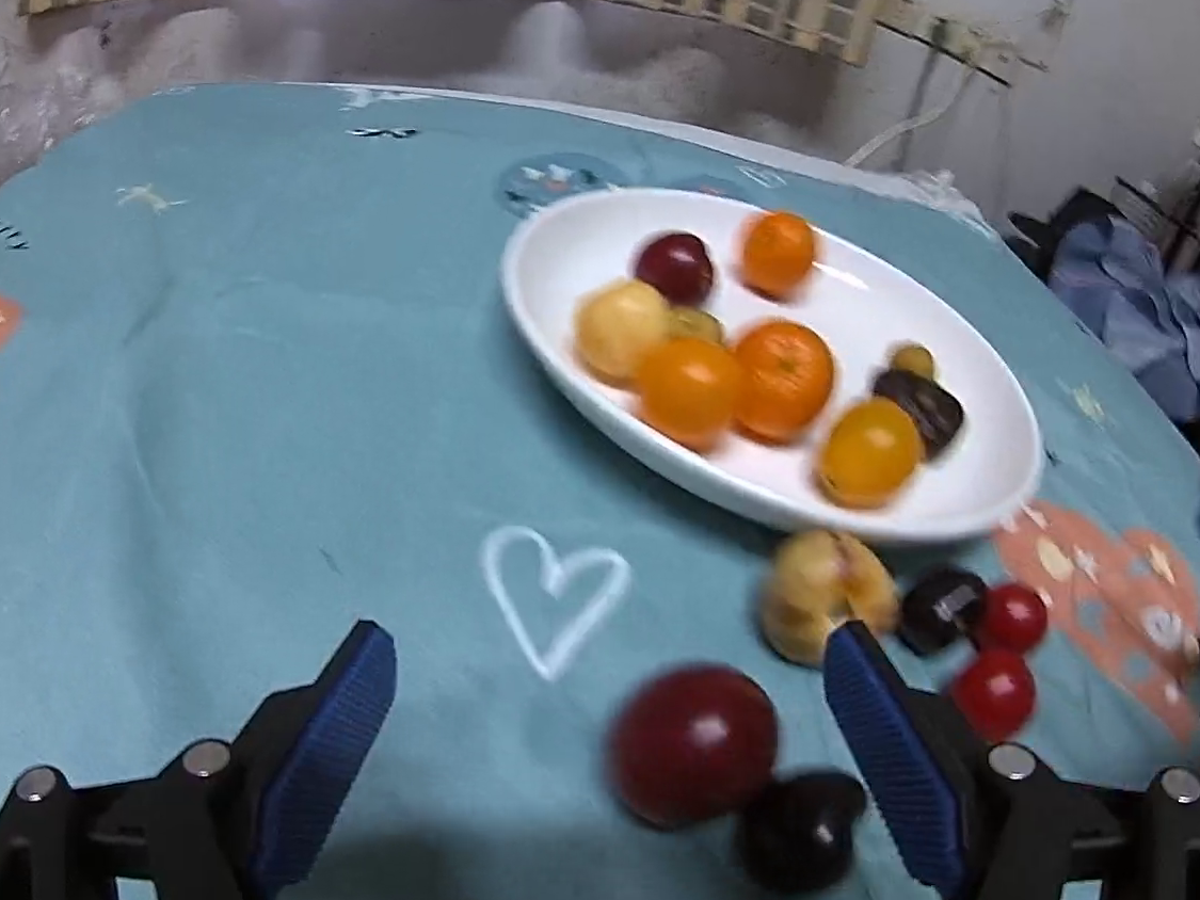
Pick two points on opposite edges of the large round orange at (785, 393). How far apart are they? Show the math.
True span ≈ 4.5 cm
Edge pixels: (783, 320), (787, 441)
Apparent span = √((787 - 783)² + (441 - 320)²) = 121 px
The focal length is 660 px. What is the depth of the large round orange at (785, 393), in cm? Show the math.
Distance from the camera = focal length × true span / apparent span = 660 × 4.5 / 121 = 24.5 cm
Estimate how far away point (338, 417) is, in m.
0.214
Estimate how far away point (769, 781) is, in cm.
13.7
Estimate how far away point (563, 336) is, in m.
0.258
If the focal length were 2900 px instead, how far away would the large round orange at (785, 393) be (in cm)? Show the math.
Distance from the camera = focal length × true span / apparent span = 2900 × 4.5 / 121 = 107.9 cm
